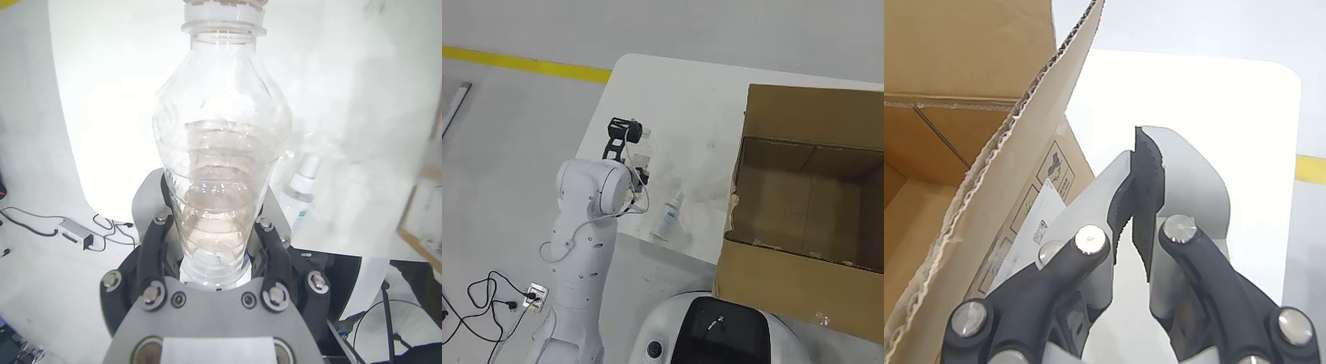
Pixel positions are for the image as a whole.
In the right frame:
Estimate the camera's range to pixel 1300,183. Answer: It's 97.7 centimeters away.
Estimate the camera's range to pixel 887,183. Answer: It's 46.0 centimeters away.
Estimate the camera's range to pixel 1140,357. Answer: It's 29.2 centimeters away.
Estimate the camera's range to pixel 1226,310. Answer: It's 7.0 centimeters away.
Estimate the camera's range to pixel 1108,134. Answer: It's 44.4 centimeters away.
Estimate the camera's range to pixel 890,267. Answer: It's 41.4 centimeters away.
